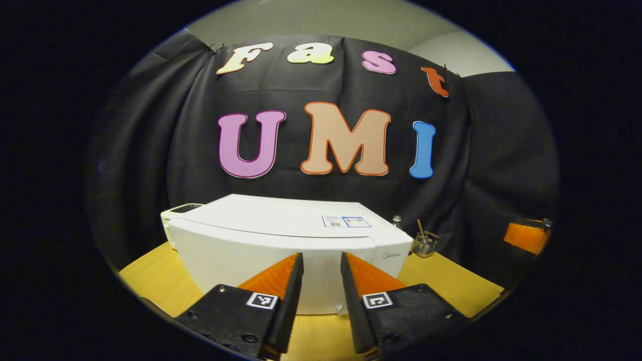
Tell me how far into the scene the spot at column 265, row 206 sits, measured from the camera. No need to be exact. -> about 35 cm
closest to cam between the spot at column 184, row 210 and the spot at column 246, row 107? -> the spot at column 184, row 210
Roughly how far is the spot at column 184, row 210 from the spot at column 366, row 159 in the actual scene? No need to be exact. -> about 71 cm
